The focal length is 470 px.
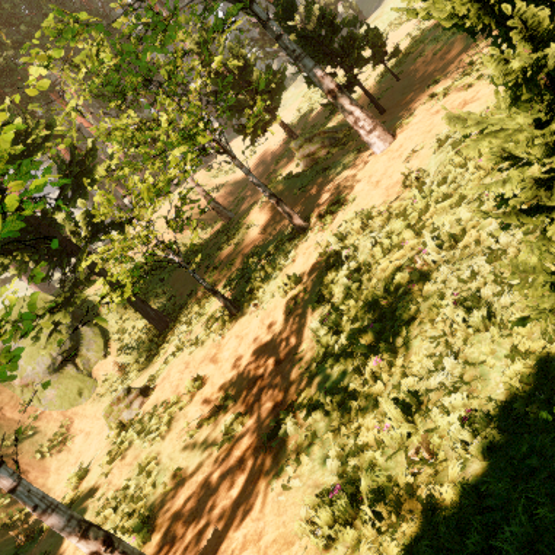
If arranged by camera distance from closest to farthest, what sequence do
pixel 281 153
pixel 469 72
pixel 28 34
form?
pixel 469 72 < pixel 281 153 < pixel 28 34

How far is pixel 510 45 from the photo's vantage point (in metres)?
2.48

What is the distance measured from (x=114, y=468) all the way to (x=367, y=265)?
24.4ft

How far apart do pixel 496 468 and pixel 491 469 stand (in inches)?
1.6

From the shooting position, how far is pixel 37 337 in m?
17.5

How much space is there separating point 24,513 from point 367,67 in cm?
2736

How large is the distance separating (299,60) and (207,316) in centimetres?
874

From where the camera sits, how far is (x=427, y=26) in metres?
23.4

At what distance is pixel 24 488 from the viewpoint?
5.69m

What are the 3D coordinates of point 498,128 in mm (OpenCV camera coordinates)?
(1336, -901, 2678)

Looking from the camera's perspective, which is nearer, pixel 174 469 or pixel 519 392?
pixel 519 392

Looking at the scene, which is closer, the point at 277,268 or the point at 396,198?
the point at 396,198

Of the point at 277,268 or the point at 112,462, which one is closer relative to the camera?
the point at 112,462

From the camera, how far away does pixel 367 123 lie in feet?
45.3

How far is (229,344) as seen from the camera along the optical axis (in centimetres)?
1307

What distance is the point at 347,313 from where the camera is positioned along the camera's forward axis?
30.6 feet

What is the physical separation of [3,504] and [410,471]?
15.4 metres

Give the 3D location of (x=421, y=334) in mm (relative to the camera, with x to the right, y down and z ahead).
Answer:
(2008, 746, 6597)

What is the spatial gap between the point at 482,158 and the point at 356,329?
13.2ft

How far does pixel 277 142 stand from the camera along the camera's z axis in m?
34.9

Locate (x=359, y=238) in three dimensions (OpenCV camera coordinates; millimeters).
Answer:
(1957, -991, 11061)

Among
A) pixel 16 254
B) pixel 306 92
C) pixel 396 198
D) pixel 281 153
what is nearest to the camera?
pixel 396 198

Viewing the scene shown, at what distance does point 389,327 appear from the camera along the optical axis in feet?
24.7
